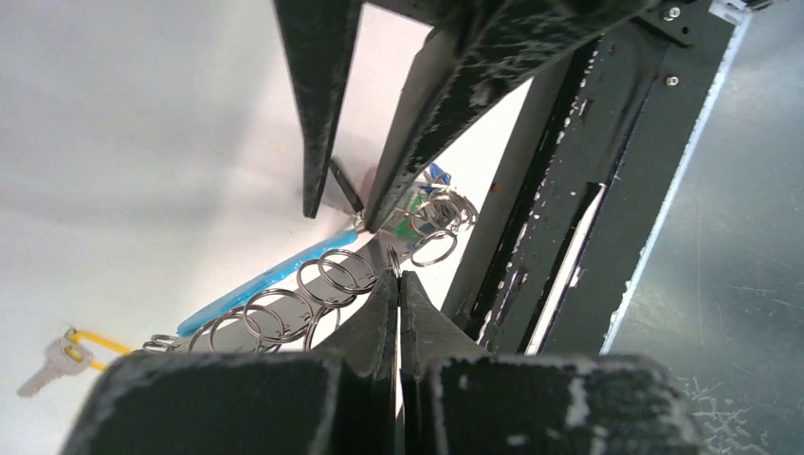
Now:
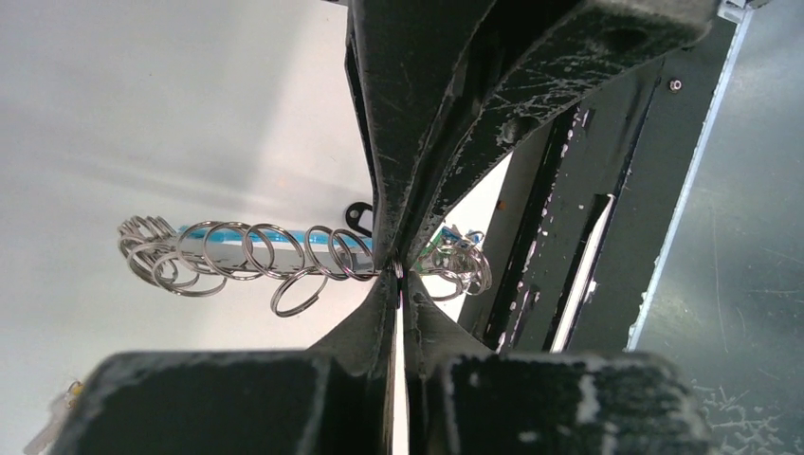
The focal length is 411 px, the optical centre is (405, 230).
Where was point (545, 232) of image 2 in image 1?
[537, 215]
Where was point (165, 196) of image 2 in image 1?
[168, 154]
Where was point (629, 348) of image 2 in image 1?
[610, 334]
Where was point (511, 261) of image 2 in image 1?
[502, 242]
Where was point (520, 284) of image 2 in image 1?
[509, 265]
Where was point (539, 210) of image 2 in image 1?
[532, 194]
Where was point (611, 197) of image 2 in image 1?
[602, 186]
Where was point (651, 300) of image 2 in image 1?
[634, 290]
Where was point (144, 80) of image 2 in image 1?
[154, 37]
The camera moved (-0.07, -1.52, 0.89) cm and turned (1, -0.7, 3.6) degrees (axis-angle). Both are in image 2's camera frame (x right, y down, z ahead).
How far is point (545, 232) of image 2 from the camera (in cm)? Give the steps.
Same point in image 1: (537, 215)
Lens distortion: small
Without the rotation = (537, 215) rotated by (-1, 0.7, -3.6) degrees = (541, 214)
Shift in y = 214 - 232 = -18 px
Pixels from centre = 214 - 230 = -16 px
Depth = (focal length * move down - pixels from centre * move ahead) / shift = (411 * (-1.52) - (-16) * 0.89) / (-18) = (-624.72 - (-14.24)) / (-18) = -610.48 / (-18) = 33.9 cm
